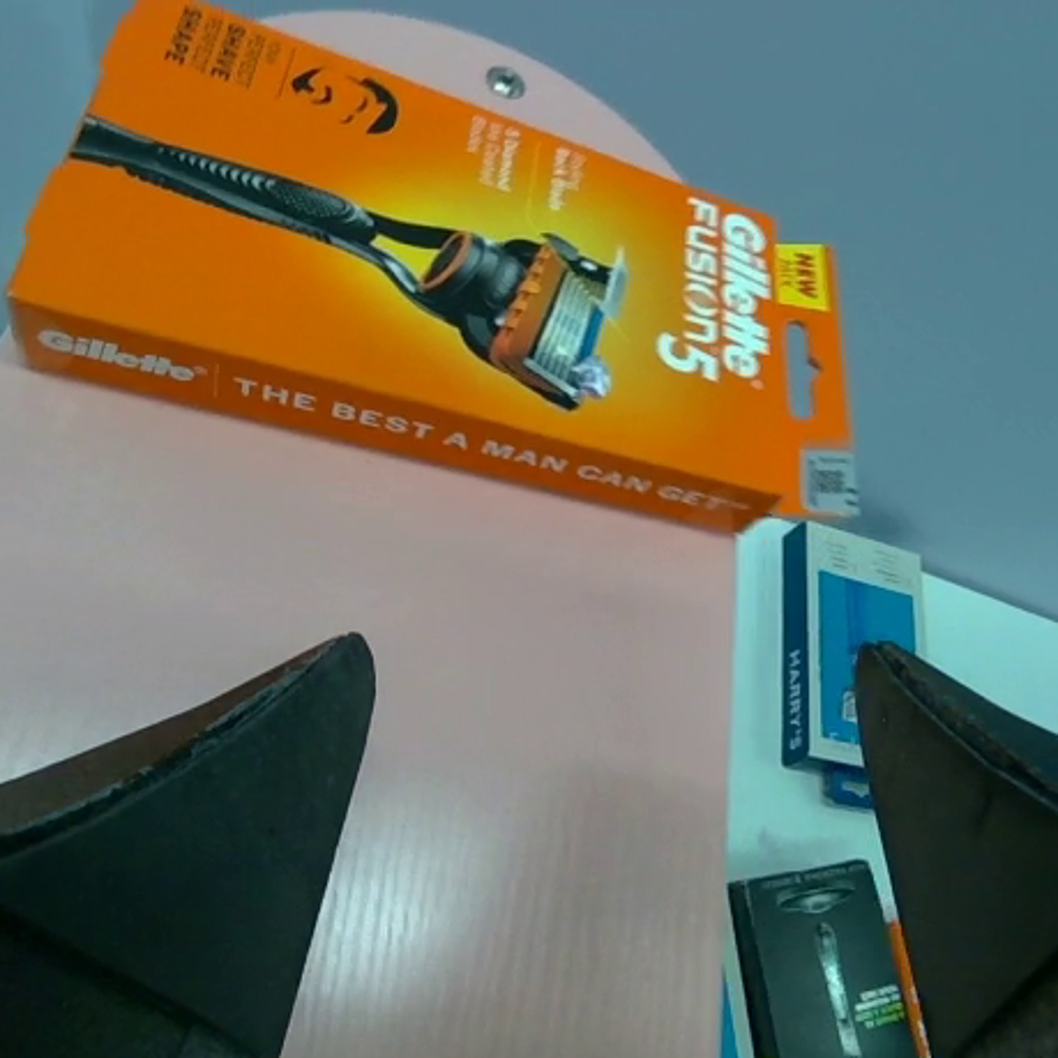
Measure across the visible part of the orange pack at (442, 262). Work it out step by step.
True size ≈ 17.8 cm
Edges: (59, 167), (839, 362)
Size in pixels = √((839 − 59)² + (362 − 167)²) = 804 px
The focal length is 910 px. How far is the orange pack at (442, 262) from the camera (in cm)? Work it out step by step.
Depth = focal length × true size / size in pixels = 910 × 17.8 / 804 = 20.1 cm
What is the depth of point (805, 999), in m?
0.52
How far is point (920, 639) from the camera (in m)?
0.70
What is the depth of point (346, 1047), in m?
0.16
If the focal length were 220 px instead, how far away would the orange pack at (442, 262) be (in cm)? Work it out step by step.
Depth = focal length × true size / size in pixels = 220 × 17.8 / 804 = 4.9 cm
